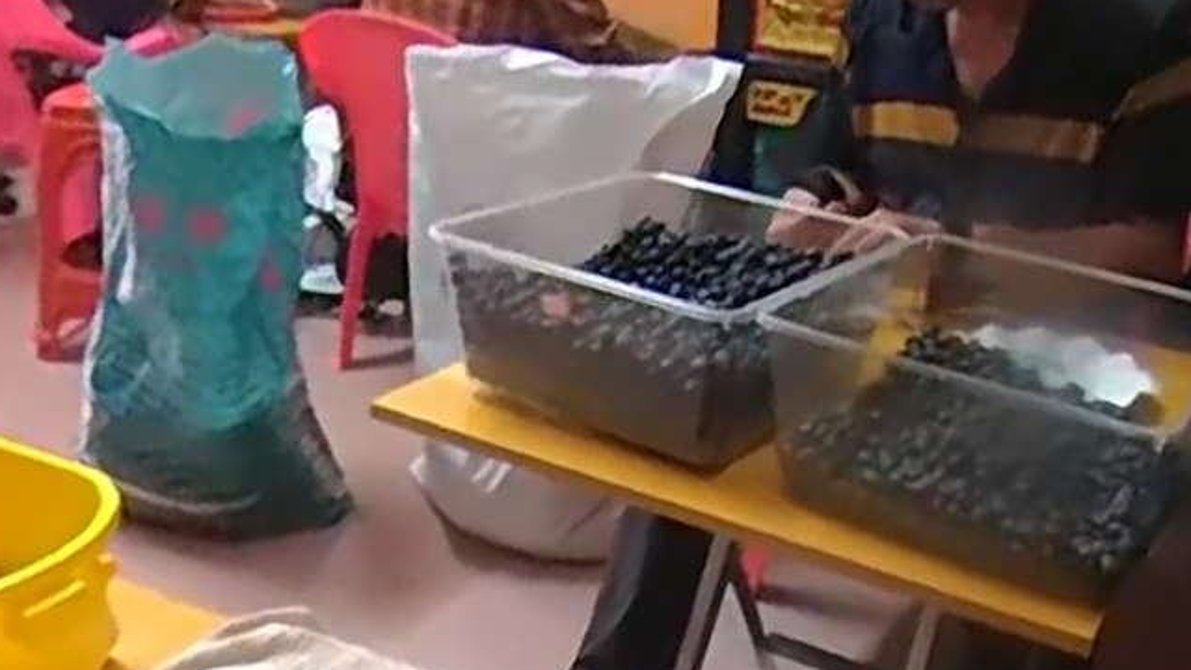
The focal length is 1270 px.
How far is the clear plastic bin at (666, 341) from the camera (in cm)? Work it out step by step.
Edges: (430, 233), (772, 351)
True size ≈ 29.9 cm
Size in pixels = √((772 − 430)² + (351 − 233)²) = 362 px
Depth = focal length × true size ÷ size in pixels = 1270 × 29.9 ÷ 362 = 104.9 cm
